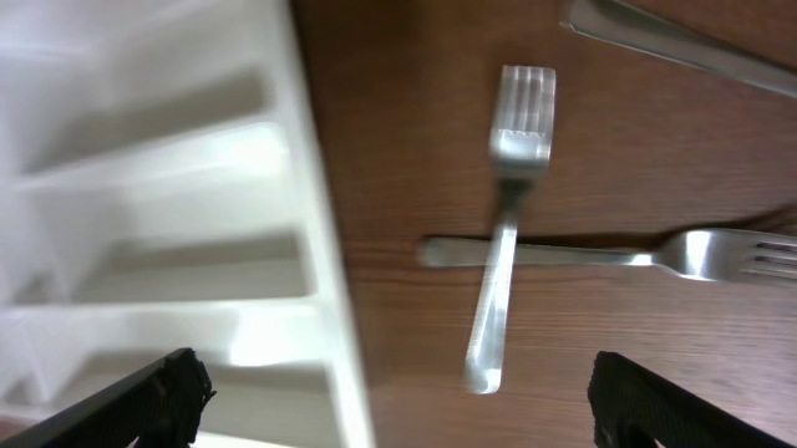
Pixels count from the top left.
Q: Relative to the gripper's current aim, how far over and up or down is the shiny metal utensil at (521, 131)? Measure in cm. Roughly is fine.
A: right: 7, then up: 3
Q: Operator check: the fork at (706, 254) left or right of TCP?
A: right
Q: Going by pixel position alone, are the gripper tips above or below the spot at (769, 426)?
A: above
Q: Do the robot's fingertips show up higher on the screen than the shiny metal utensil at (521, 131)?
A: no
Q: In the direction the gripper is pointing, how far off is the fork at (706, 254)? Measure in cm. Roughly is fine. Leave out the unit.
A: 10
